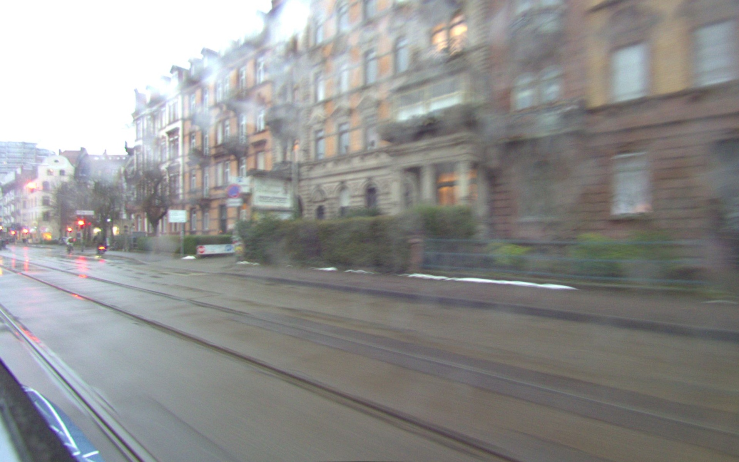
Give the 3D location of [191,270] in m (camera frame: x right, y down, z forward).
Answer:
(-8.37, 1.91, 18.60)

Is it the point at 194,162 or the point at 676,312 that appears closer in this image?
the point at 676,312

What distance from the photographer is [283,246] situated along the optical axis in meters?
17.3

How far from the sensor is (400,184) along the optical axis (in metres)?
18.1

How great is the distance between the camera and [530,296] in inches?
351

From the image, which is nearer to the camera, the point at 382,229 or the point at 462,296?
the point at 462,296

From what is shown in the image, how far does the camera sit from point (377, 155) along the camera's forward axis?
21368 mm

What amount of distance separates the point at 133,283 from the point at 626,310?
1396cm

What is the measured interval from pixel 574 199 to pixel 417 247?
16.7 ft

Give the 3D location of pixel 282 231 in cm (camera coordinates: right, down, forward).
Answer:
(-361, 6, 1714)

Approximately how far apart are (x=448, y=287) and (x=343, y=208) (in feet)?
37.9

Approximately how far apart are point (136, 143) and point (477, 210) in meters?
44.6

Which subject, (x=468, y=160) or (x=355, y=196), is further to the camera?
(x=355, y=196)

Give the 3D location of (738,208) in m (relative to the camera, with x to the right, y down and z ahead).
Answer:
(11.77, -0.63, 12.05)

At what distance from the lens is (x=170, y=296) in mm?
9824

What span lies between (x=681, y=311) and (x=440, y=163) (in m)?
10.8

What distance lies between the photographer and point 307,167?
25325 millimetres

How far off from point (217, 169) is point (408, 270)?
86.7ft

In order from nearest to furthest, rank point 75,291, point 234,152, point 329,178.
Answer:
1. point 75,291
2. point 329,178
3. point 234,152

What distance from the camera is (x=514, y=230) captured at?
1648 cm

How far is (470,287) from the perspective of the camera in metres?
10.4

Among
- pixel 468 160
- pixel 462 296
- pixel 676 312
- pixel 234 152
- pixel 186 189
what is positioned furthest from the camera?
pixel 186 189

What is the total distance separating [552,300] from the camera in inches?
329
